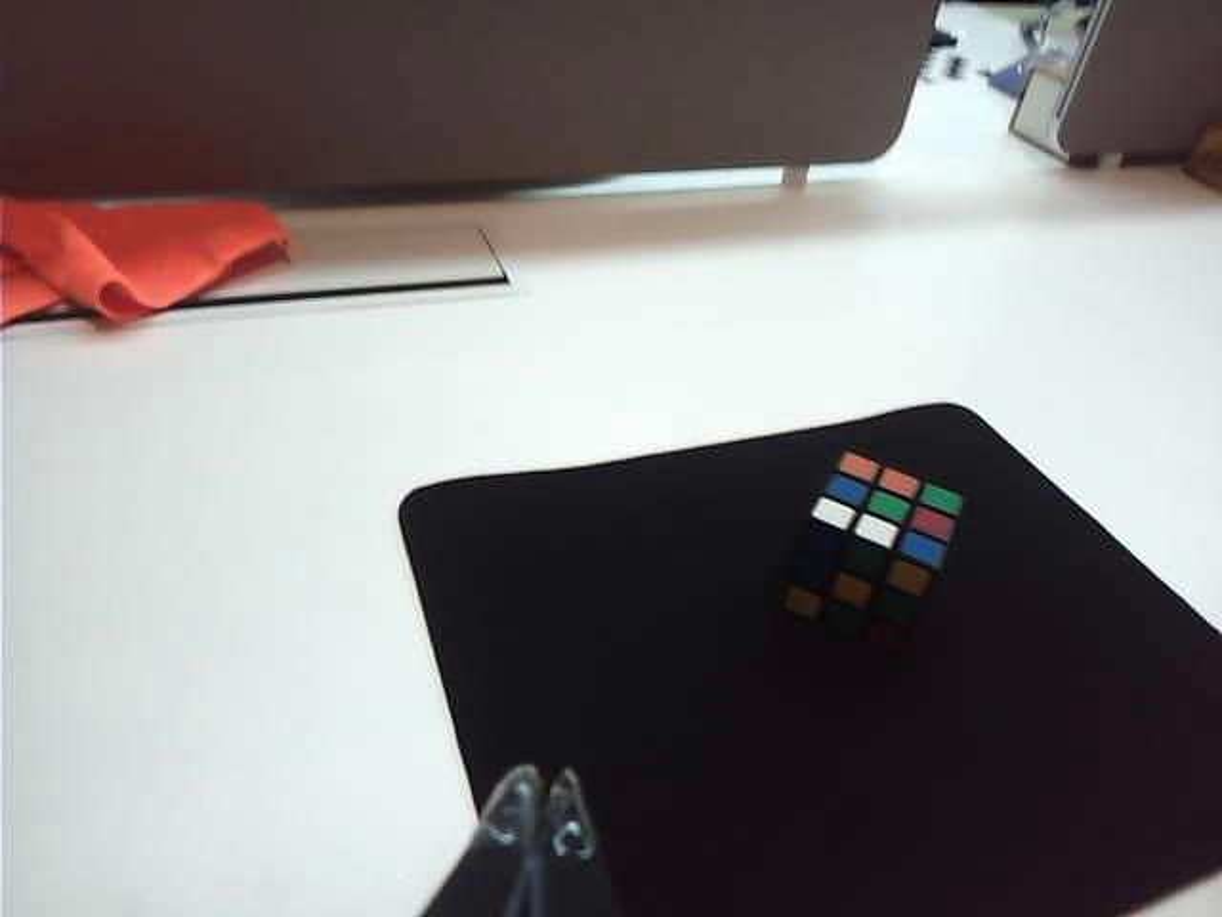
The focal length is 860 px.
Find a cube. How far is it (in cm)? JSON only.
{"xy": [881, 526], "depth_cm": 37.6}
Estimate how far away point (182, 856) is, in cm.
29.7
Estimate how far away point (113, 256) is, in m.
0.563
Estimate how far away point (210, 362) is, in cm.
51.9
